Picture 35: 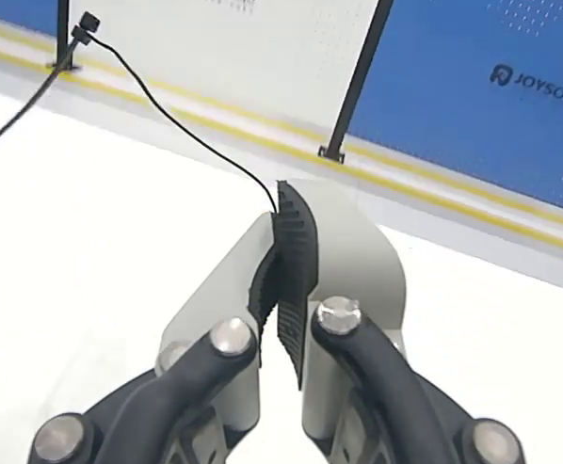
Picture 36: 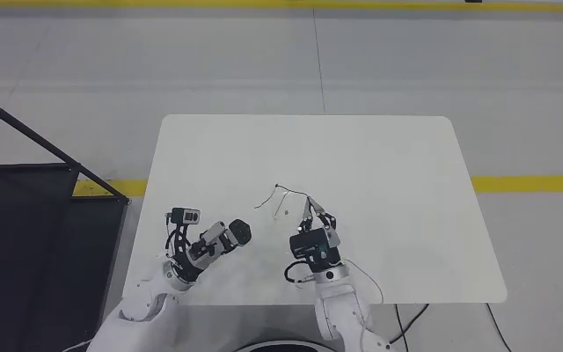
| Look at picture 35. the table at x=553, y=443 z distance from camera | 336 mm |
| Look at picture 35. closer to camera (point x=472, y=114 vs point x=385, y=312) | point x=385, y=312 |
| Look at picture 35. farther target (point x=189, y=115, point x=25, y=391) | point x=189, y=115 |
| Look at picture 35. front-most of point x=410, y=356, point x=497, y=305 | point x=410, y=356 |
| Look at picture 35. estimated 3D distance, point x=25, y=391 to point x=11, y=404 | 9 mm |
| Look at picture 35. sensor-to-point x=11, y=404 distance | 258 mm |
